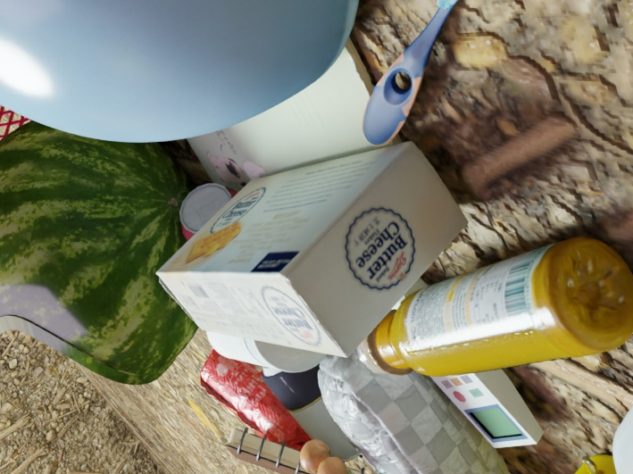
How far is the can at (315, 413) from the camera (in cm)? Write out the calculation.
Edges: (270, 368), (347, 460)
True span ~ 11.2 cm
Span in the image = sqrt((347 - 270)**2 + (460 - 368)**2) = 120 px
Focal length ~ 820 px
Depth = focal length * true span / span in the image = 820 * 11.2 / 120 = 76.5 cm
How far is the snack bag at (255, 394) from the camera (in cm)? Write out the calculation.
Edges: (206, 360), (306, 442)
True span ~ 14.3 cm
Span in the image = sqrt((306 - 206)**2 + (442 - 360)**2) = 129 px
Depth = focal length * true span / span in the image = 820 * 14.3 / 129 = 90.9 cm
